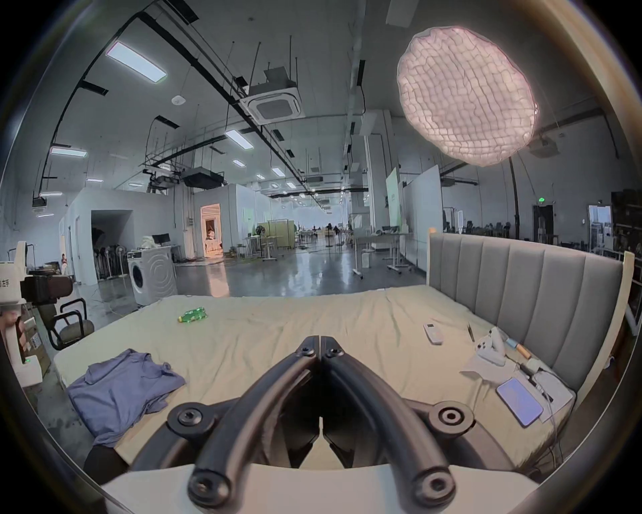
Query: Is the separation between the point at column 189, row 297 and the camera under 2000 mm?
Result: Yes.
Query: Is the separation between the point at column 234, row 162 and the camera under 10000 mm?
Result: Yes.
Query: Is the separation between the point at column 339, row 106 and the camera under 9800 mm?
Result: Yes.
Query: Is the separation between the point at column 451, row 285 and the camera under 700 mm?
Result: No.
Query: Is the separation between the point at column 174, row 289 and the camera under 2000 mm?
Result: No.
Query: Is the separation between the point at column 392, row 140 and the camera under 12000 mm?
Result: Yes.
